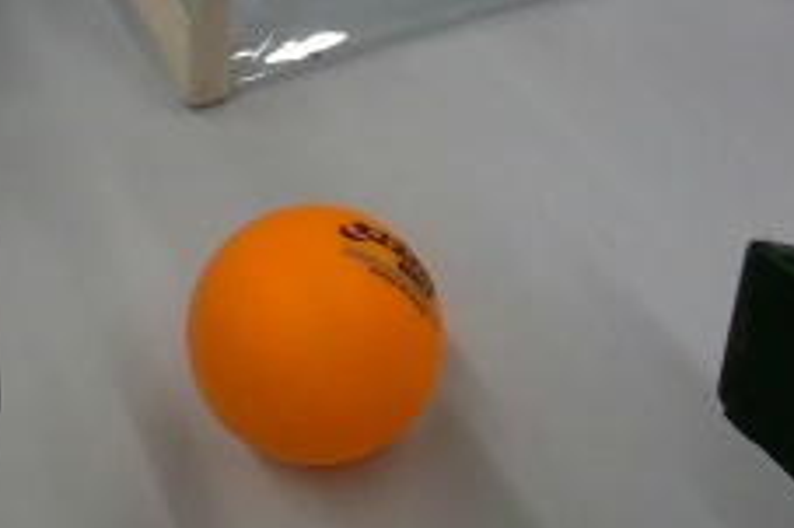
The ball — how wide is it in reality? ~38 mm
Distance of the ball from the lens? ~102 mm
